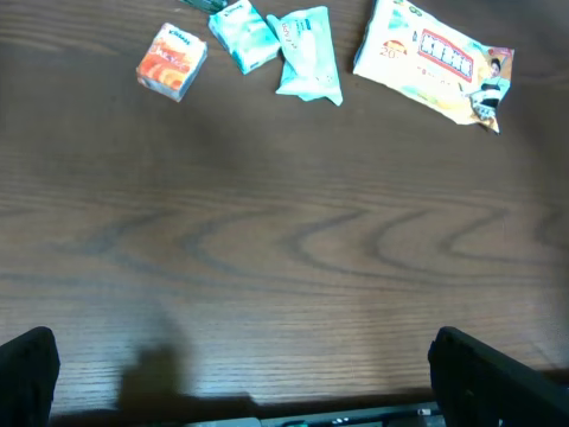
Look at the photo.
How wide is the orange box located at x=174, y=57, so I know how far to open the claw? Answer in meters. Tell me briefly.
The real-world width of the orange box located at x=174, y=57 is close to 0.057 m.

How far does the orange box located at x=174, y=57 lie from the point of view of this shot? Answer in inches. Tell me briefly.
Along the camera's viewing axis, the orange box located at x=174, y=57 is 16.4 in out.

